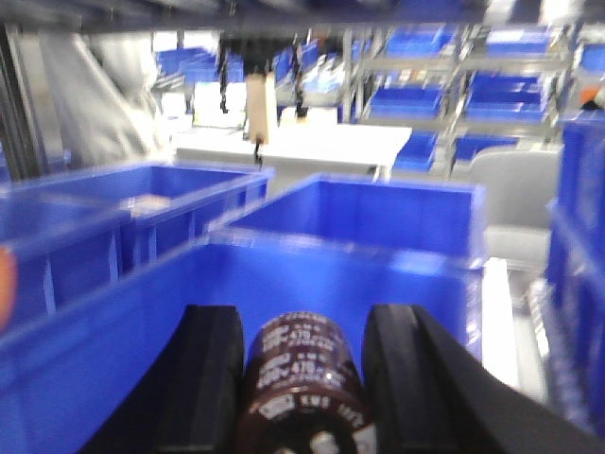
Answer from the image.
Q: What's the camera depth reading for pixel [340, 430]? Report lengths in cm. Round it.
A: 10 cm.
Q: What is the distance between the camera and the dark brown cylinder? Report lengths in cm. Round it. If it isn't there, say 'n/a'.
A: 10 cm.
